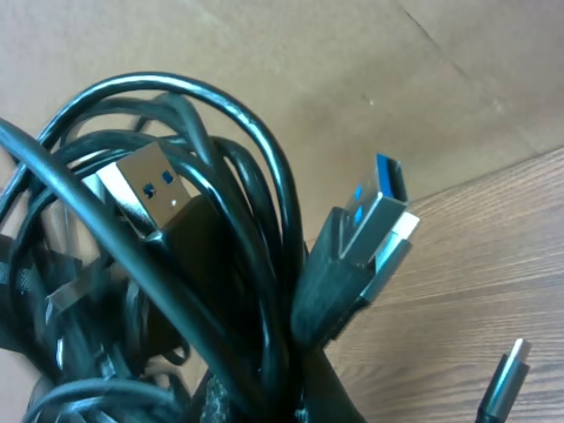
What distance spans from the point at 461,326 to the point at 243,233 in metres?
0.496

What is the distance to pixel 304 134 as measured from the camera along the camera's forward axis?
20.60 inches

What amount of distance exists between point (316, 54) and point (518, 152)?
30.2 centimetres

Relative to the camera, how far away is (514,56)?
0.376 meters

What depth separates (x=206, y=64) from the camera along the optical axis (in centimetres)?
43.4

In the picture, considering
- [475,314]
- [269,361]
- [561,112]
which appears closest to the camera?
[269,361]

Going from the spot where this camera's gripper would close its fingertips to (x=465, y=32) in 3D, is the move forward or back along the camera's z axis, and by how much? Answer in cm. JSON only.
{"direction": "forward", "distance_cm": 26.4}

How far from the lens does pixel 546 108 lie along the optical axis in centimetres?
42.6

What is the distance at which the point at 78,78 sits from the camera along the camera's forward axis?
48.2cm

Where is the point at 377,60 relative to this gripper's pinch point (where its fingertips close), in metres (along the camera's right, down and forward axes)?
(0.101, -0.195, 0.307)

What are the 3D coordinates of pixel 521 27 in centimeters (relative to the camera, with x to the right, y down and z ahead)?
(22.3, -17.1, 34.8)

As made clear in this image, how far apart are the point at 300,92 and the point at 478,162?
27.1cm

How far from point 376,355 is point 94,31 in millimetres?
570

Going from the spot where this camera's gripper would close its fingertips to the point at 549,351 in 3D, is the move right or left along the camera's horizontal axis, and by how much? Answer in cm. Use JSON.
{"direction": "right", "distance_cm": 28.8}

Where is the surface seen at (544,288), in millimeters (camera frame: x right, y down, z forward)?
(302, 89, 432)

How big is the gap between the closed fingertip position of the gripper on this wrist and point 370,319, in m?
0.559

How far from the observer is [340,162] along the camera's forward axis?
567 millimetres

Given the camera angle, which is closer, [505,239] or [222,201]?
[222,201]

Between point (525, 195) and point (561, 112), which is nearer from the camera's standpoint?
point (561, 112)

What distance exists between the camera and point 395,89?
432 mm

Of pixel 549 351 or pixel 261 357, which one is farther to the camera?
pixel 549 351

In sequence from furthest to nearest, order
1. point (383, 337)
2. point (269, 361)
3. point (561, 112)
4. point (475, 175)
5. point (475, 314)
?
point (383, 337) > point (475, 175) > point (475, 314) > point (561, 112) > point (269, 361)

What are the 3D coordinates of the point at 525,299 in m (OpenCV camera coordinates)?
(0.288, 0.103, 0.444)

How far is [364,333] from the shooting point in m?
0.618

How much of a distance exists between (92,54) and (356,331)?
0.550 m

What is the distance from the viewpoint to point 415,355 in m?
0.531

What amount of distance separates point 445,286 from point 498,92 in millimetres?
265
